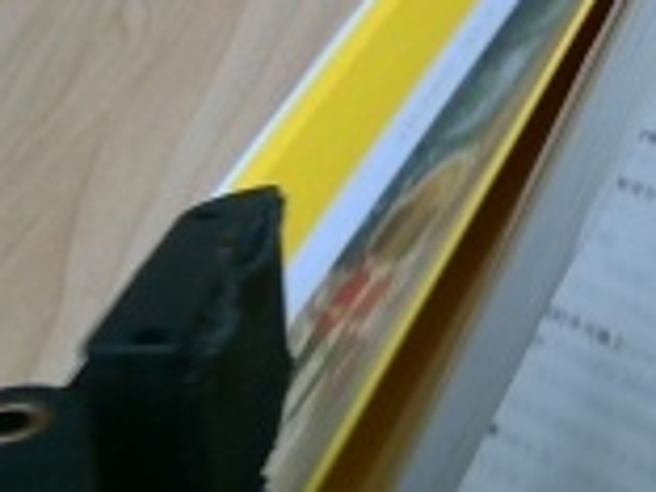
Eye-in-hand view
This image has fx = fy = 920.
Please give distance of point x=325, y=128 from point x=241, y=275. Measure in cm.
Answer:
about 13.9 cm
Between point x=224, y=2 and point x=203, y=229, what's closest to the camera?
Answer:
point x=203, y=229
From the camera, how far is point x=325, y=128? Measure in cm.
Answer:
about 22.6 cm
What is the depth value of point x=241, y=275? Measure in cm.
Answer:
about 9.1 cm
